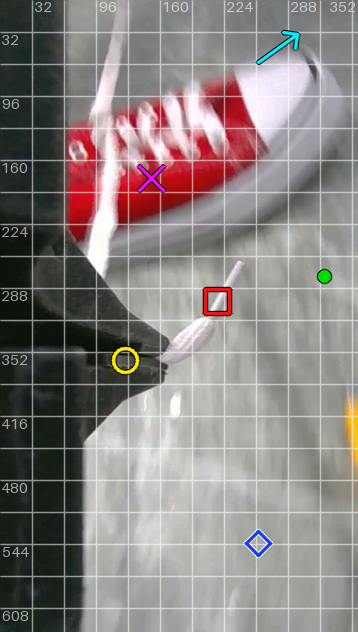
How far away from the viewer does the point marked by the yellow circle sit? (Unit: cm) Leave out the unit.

11.0

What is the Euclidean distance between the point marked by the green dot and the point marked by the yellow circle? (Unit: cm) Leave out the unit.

18.9

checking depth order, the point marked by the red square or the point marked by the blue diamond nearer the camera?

point marked by the blue diamond

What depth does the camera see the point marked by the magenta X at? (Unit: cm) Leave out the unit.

29.9

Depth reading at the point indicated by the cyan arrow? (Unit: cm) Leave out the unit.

39.3

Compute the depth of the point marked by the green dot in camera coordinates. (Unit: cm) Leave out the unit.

27.4

